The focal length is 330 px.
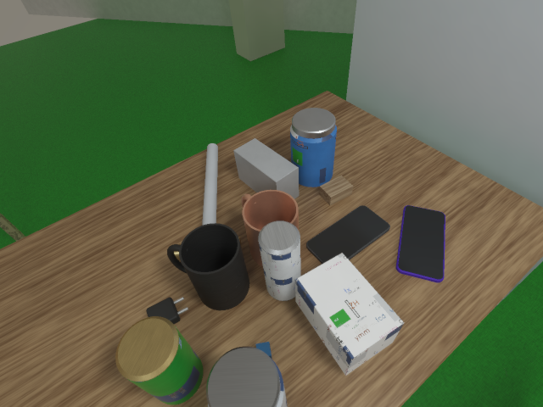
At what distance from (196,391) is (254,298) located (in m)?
0.144

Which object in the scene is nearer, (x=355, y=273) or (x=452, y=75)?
(x=355, y=273)

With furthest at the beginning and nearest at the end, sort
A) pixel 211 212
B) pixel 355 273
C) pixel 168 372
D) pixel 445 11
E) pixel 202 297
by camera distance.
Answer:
pixel 445 11, pixel 211 212, pixel 202 297, pixel 355 273, pixel 168 372

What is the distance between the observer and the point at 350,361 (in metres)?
0.372

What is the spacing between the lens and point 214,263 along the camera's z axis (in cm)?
52.8

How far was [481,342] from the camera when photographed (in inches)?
47.02

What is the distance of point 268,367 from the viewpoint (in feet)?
1.041

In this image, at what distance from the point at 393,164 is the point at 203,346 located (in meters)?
0.497

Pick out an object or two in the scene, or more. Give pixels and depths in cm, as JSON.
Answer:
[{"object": "plug", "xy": [166, 309], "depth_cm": 47.6}, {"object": "can", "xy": [159, 360], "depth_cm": 32.9}, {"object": "mug", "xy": [212, 256], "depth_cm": 51.4}, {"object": "block", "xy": [335, 190], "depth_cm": 60.3}]

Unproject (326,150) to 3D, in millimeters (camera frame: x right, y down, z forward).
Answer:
(97, -94, 575)

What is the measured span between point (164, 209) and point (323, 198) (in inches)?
12.19

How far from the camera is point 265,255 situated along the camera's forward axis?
1.330 ft

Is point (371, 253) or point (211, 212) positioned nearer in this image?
point (371, 253)

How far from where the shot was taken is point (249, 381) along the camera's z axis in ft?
1.017

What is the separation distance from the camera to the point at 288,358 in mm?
437

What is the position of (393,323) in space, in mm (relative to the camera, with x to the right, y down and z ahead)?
(145, 143, 388)

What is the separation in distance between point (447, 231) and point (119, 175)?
1.880 meters

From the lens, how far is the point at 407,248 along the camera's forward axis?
526 mm
